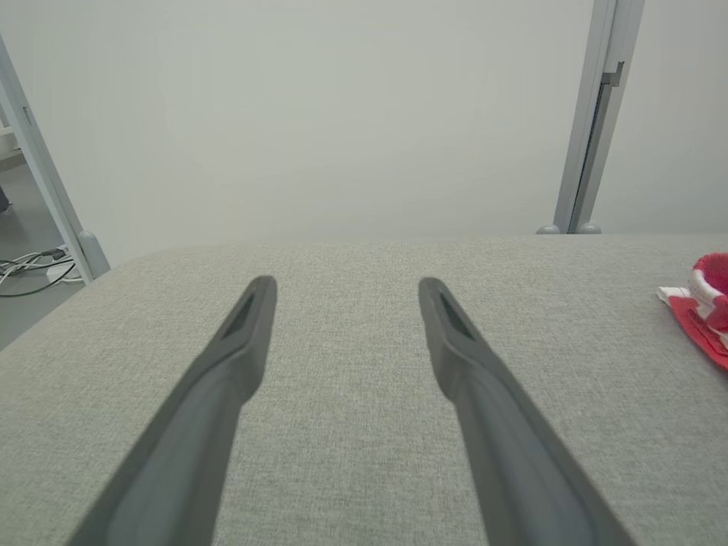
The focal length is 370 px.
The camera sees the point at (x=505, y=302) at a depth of 280mm.
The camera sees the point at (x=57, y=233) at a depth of 1437mm.
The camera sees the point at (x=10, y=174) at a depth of 2303mm.
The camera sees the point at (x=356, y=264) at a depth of 355mm.
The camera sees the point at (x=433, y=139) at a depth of 611mm.
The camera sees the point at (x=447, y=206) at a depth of 671mm.
